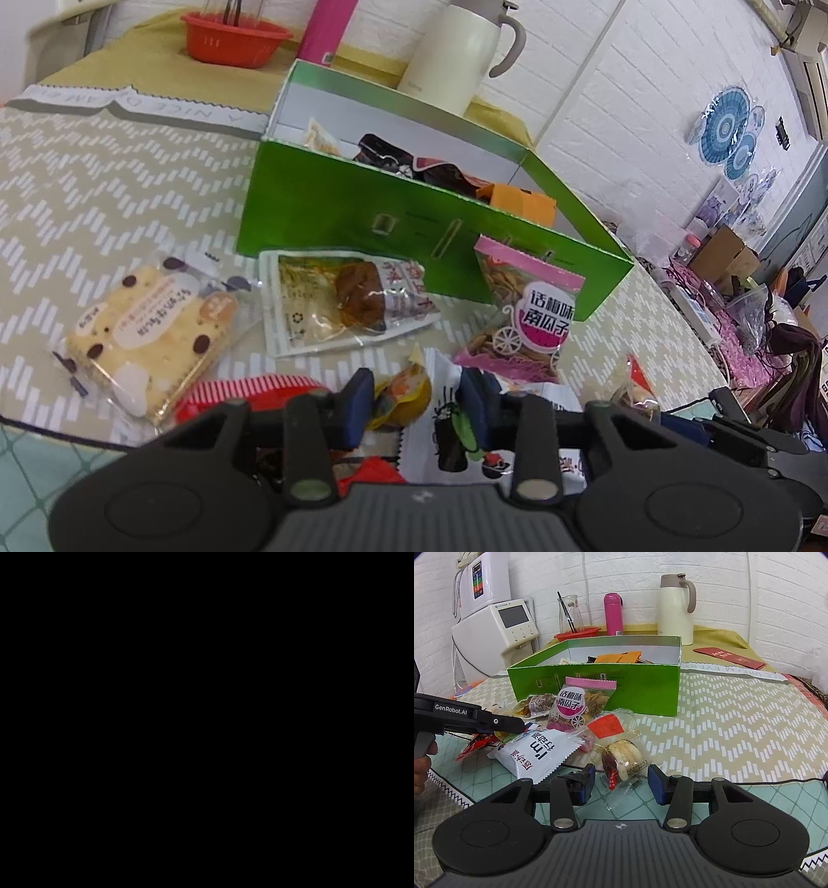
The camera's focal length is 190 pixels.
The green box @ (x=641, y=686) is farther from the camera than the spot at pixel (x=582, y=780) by 135 mm.
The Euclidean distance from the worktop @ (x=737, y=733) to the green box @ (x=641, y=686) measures 131 mm.
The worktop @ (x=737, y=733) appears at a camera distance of 202 mm.
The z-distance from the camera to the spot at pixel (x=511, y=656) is 728 mm.
